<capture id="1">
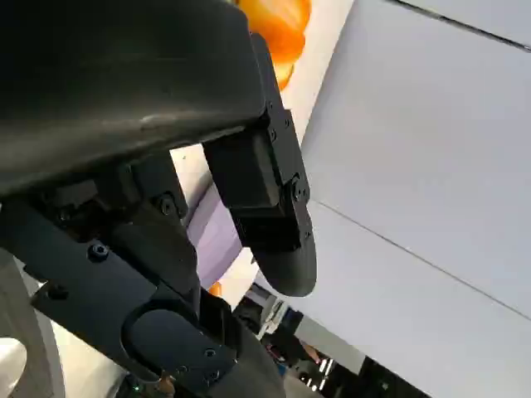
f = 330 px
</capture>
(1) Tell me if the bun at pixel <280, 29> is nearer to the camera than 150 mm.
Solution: no
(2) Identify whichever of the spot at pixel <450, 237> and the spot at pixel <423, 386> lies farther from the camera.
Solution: spot at pixel <423, 386>
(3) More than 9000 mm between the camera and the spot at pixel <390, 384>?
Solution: no
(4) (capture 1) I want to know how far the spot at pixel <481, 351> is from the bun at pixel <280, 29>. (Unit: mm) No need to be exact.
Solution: 807
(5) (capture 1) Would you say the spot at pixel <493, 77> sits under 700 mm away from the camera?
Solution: yes
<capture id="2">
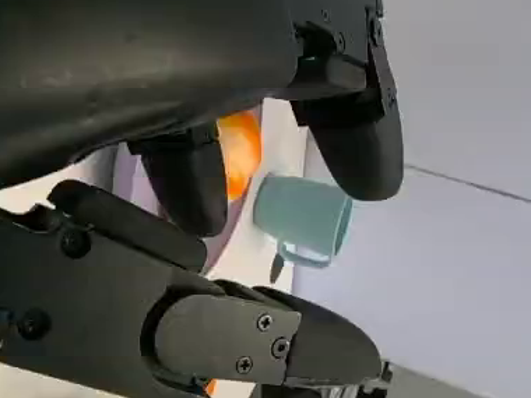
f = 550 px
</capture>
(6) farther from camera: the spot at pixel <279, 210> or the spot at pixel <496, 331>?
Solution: spot at pixel <496, 331>
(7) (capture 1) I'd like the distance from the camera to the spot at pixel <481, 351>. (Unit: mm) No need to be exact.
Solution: 714
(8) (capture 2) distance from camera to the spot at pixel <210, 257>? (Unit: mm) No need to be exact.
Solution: 466
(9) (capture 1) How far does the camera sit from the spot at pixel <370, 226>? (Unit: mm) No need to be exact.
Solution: 714
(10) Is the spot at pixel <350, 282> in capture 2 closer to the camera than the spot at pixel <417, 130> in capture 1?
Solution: no
